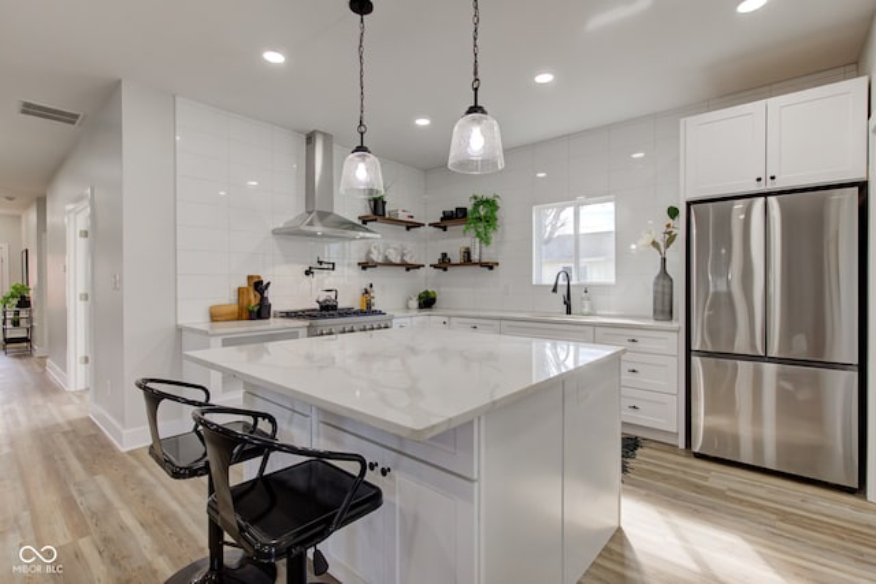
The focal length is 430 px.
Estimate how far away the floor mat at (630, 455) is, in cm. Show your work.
Opposite edges: (624, 435), (624, 475)
Physical span ≈ 29.5 cm
Span in the image = 475 - 435 = 40 px
Depth = focal length × physical span / span in the image = 430 × 29.5 / 40 = 317.1 cm
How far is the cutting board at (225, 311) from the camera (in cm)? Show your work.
Opposite edges: (209, 313), (238, 311)
Physical span ≈ 24.3 cm
Span in the image = √((238 - 209)² + (313 - 311)²) = 29 px
Depth = focal length × physical span / span in the image = 430 × 24.3 / 29 = 360.3 cm
